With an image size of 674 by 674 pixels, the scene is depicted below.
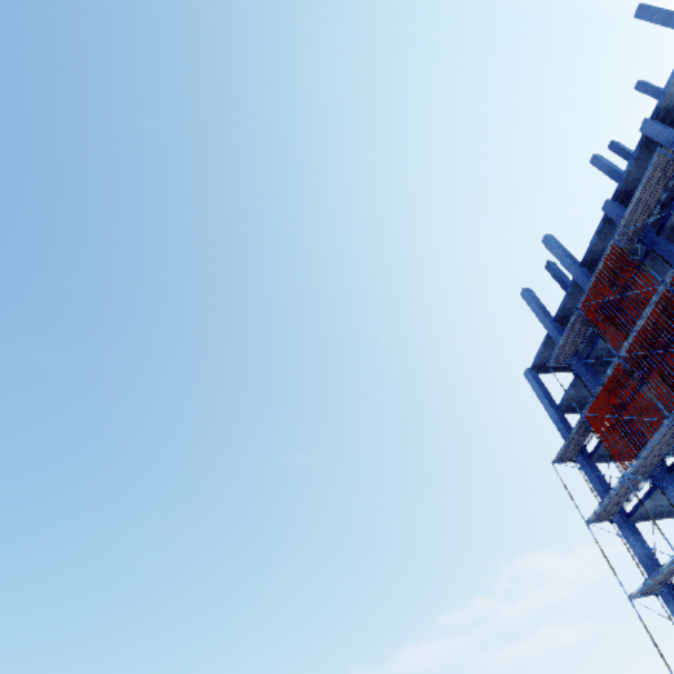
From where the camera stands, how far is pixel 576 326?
2590 centimetres

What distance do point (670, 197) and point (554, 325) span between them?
9204 millimetres

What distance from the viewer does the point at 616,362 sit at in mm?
22130

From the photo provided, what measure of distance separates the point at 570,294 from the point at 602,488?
11693mm

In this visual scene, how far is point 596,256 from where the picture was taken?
1093 inches

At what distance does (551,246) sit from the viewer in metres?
30.6

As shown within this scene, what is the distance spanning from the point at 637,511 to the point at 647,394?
6346mm

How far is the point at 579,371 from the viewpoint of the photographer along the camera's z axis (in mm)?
27464

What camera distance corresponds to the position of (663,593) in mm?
20665

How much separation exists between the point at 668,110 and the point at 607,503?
63.2 feet

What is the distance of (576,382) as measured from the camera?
1113 inches

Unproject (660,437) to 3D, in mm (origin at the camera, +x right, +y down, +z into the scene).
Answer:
(14093, 4446, 19596)

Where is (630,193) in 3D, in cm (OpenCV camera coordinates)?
(1569, -748, 2559)

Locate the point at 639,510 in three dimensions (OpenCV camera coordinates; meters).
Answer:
(15.55, 8.96, 22.90)

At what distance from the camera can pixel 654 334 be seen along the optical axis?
2137cm

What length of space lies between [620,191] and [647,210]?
3959mm

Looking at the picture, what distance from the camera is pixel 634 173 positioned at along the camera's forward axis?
81.8 ft

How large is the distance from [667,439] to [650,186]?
11.2 metres
